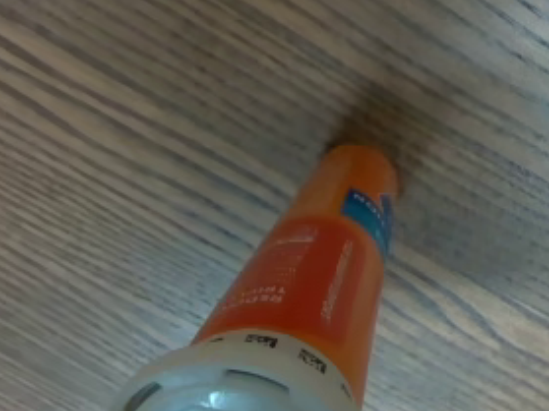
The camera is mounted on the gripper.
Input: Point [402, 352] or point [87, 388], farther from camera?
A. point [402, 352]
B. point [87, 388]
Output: B
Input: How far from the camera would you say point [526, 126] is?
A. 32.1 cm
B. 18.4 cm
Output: B
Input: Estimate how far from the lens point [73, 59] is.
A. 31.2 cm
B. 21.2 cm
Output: B
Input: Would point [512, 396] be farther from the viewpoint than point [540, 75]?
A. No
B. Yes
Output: B
